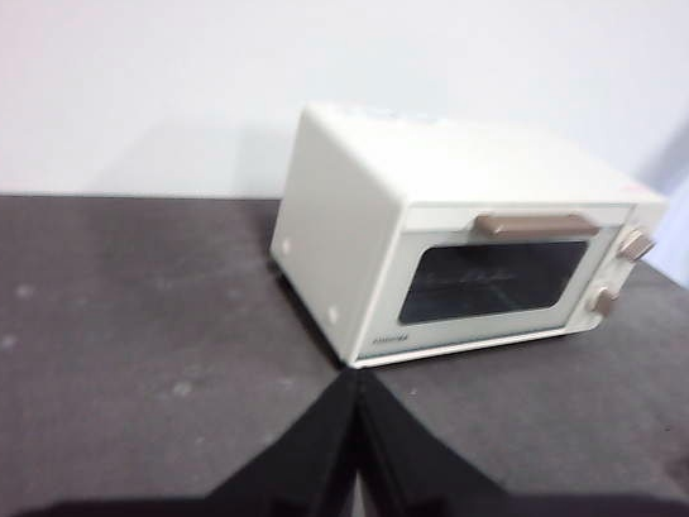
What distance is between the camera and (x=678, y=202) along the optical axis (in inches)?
55.72

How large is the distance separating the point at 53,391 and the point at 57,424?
3.5 cm

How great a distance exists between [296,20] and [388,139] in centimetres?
28.0

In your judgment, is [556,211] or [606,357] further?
[606,357]

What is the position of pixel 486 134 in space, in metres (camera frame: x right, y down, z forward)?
(0.161, -0.141, 0.654)

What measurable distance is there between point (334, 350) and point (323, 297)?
0.063 m

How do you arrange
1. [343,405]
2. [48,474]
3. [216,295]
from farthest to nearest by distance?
[216,295] > [48,474] > [343,405]

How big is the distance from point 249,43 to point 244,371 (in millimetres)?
418

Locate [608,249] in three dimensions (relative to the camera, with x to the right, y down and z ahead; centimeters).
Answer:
(28.7, -1.0, 62.0)

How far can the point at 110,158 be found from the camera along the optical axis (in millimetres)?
730

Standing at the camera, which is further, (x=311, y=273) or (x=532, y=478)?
(x=311, y=273)

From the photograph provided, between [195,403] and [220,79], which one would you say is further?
[220,79]

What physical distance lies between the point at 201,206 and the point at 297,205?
230mm

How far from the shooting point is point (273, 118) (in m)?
0.796

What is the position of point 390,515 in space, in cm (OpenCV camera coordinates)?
(0.7, 3.8, 8.4)

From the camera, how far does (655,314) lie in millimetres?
847

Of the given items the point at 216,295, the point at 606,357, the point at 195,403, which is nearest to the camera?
the point at 195,403

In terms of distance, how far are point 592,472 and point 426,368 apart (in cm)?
18.1

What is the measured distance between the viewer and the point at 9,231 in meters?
0.625

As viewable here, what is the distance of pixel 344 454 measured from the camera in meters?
0.100

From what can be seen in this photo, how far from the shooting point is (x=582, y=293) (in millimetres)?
650

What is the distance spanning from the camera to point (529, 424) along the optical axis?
1.854 feet

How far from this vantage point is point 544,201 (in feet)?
1.693
